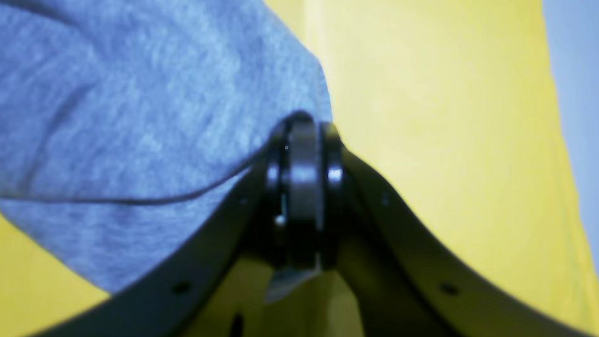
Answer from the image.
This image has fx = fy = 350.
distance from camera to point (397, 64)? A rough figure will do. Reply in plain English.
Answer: Point (397, 64) sits about 9in away.
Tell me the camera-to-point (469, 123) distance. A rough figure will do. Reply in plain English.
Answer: Depth: 9in.
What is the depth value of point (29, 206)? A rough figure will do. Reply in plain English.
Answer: Depth: 5in.
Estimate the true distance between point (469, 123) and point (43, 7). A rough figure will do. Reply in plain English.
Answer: 9in
